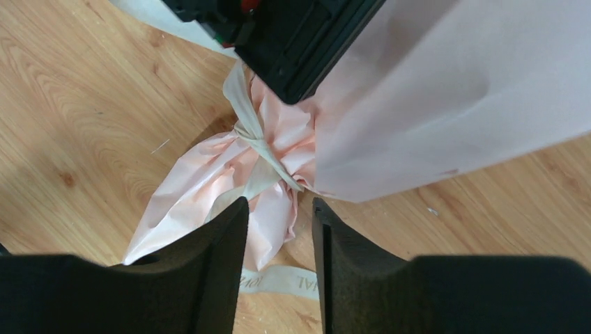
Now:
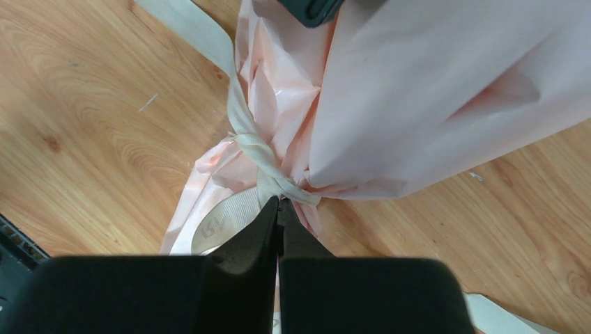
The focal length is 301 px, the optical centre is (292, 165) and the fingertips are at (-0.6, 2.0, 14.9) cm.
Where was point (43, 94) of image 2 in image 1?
[67, 136]
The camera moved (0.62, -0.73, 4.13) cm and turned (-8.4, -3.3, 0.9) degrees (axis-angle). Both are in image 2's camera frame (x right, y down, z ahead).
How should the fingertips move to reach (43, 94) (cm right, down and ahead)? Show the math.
Same point in image 1: (67, 136)
Lens distortion: small
With the camera's turn undone = (67, 136) rotated by (8.4, 3.3, -0.9) degrees = (87, 96)
Parallax in x = 87 - 43 = 44 px
Pixels from centre = 87 - 292 = -205 px
Depth = (focal length * move right - pixels from centre * move ahead) / parallax = (301 * 0.62 - (-205) * 4.13) / 44 = (186.62 - (-846.65)) / 44 = 1033.27 / 44 = 23.5 cm
Right of the camera ~ -19.8 cm
Down from the camera ~ -5.6 cm
Offset = (right, down, depth) - fingertips = (-19.8, -5.6, 23.5) - (-0.6, 2.0, 14.9) = (-19.2, -7.6, 8.6) cm
Between the fingers? no
